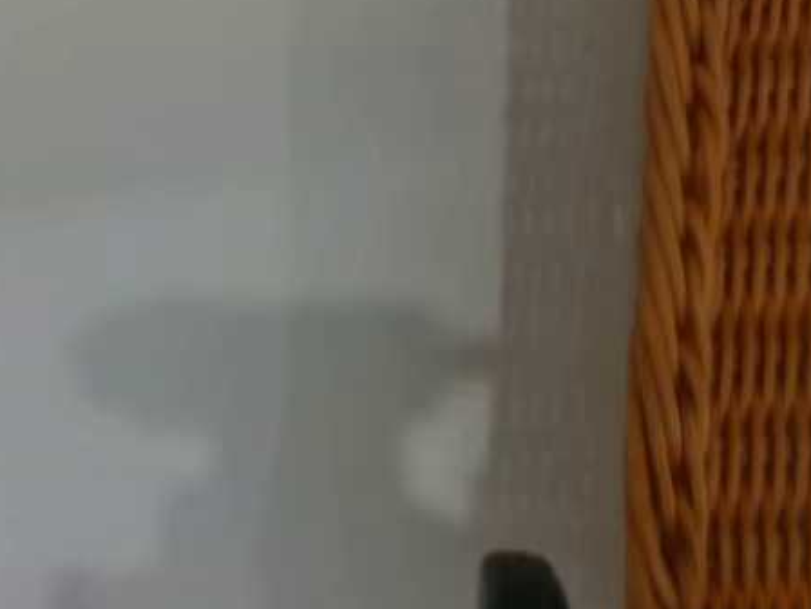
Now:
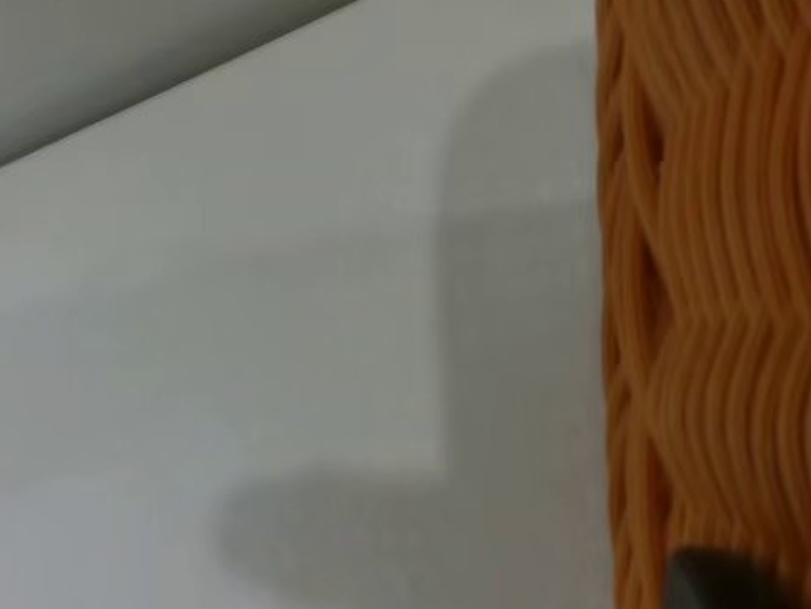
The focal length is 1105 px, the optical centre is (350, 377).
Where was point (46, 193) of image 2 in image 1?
out of view
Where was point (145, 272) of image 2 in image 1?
out of view
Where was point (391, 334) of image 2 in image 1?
out of view
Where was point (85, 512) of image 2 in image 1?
out of view
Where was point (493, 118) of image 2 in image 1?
out of view
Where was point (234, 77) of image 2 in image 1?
out of view
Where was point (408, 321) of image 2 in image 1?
out of view
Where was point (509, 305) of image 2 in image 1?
out of view
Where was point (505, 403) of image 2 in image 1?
out of view
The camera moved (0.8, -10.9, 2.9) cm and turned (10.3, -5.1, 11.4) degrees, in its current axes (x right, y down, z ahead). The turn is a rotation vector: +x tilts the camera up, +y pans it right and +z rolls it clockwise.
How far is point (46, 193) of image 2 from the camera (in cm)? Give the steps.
Same point in image 1: out of view, so can't triangulate
Estimated depth ≈ 34.1 cm
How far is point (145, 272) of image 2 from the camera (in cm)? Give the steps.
Same point in image 1: out of view, so can't triangulate
Estimated depth ≈ 33.2 cm
